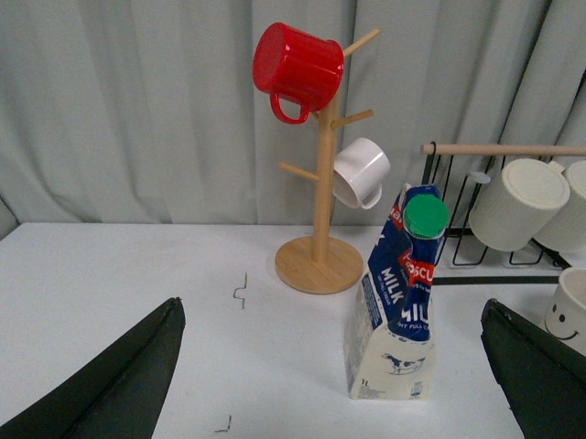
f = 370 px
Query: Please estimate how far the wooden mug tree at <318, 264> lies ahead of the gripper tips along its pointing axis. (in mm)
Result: 340
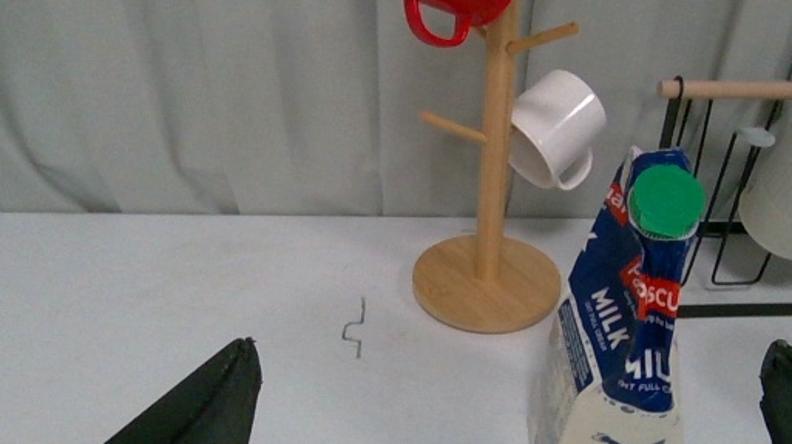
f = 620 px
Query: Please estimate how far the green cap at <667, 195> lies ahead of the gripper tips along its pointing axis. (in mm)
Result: 152
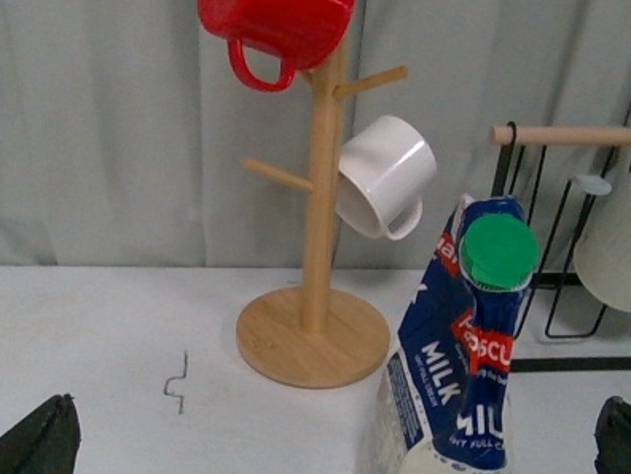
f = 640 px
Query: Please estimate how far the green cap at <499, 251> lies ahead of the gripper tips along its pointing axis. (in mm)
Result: 150
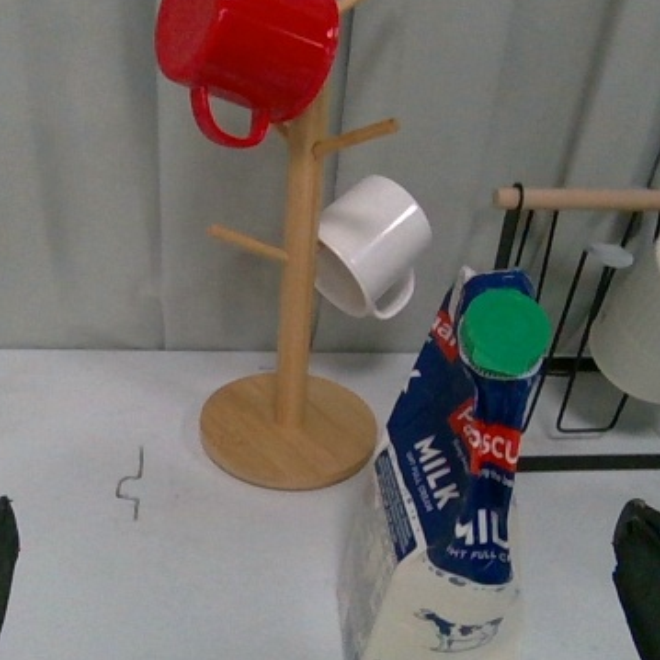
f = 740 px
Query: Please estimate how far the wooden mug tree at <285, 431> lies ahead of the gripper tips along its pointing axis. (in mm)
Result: 339
